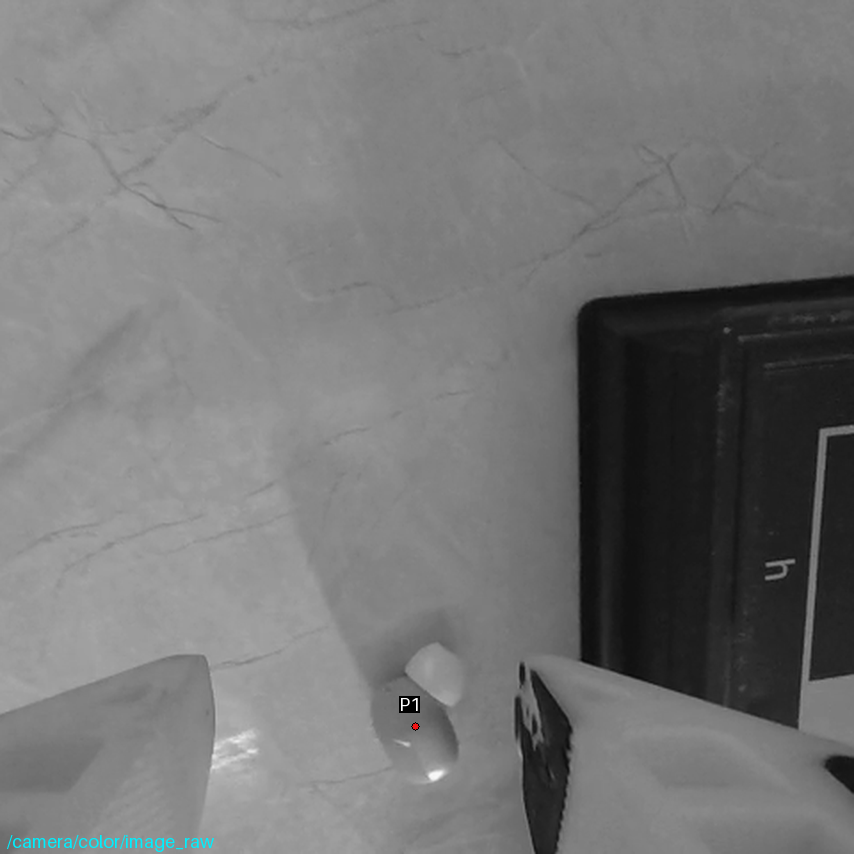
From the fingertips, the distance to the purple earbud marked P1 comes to 0.059 m.
